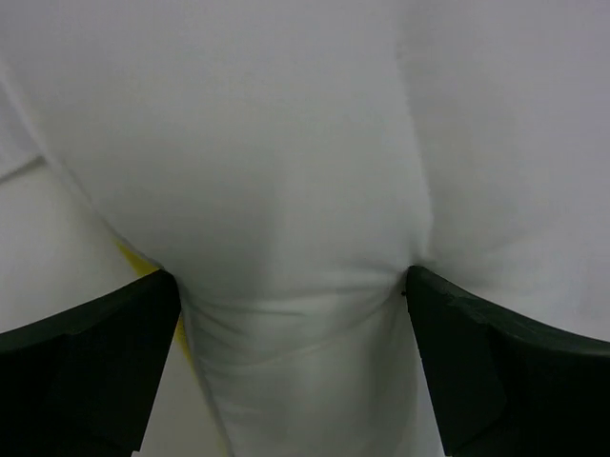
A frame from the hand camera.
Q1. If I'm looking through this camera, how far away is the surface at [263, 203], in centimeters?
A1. 12.5 cm

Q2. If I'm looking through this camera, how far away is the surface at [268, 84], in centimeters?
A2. 12.3 cm

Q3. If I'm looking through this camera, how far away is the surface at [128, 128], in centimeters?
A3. 11.9 cm

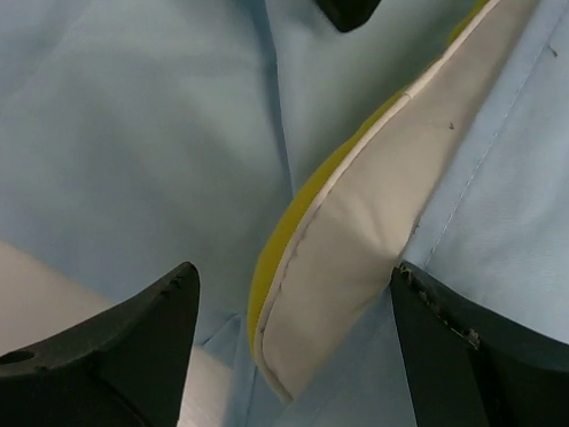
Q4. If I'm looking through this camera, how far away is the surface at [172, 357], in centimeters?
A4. 11.8 cm

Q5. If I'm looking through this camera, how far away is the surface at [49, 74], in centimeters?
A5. 19.9 cm

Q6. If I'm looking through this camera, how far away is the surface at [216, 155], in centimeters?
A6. 20.7 cm

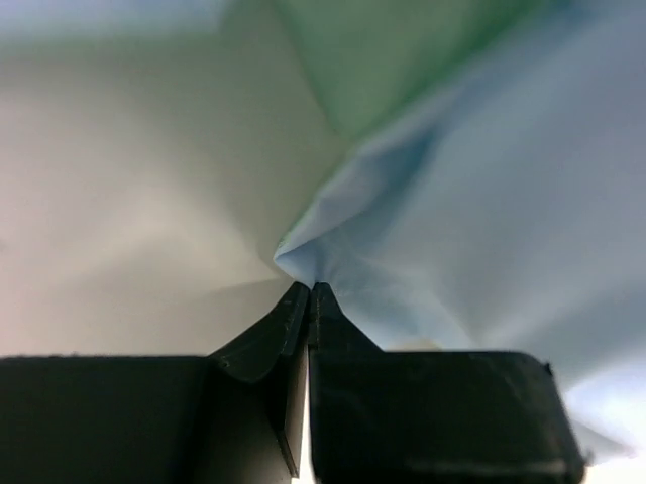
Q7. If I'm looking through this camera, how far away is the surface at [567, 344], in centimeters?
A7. 18.0 cm

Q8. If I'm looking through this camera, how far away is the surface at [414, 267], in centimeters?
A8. 16.1 cm

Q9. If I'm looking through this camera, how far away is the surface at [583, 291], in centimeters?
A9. 16.9 cm

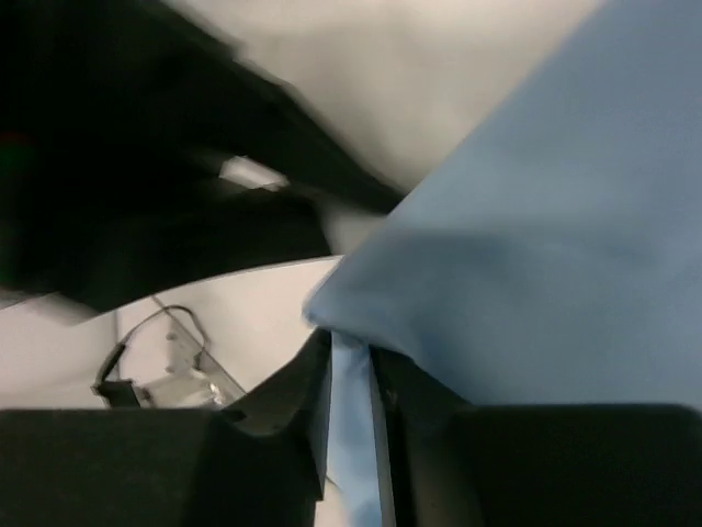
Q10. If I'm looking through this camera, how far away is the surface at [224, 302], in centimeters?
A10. 52.6 cm

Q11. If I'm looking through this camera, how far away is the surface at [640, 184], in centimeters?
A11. 15.8 cm

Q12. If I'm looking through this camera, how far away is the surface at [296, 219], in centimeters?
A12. 12.9 cm

